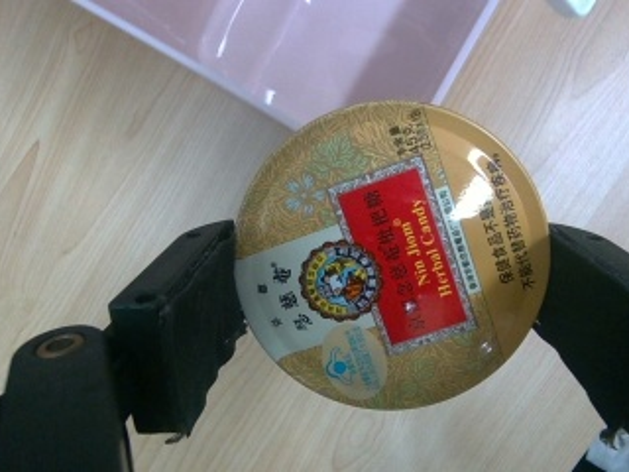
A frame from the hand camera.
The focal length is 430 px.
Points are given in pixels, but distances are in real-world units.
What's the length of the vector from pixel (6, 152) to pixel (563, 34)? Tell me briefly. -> Roughly 14.2in.
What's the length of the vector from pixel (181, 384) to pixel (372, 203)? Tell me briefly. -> Roughly 1.9in.
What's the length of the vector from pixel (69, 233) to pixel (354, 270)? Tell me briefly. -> Roughly 10.6in.
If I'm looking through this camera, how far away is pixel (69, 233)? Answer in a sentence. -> I'd say 11.7in.
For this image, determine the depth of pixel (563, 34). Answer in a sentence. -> Its depth is about 9.3in.
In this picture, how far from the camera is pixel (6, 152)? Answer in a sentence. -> It's roughly 11.9in from the lens.
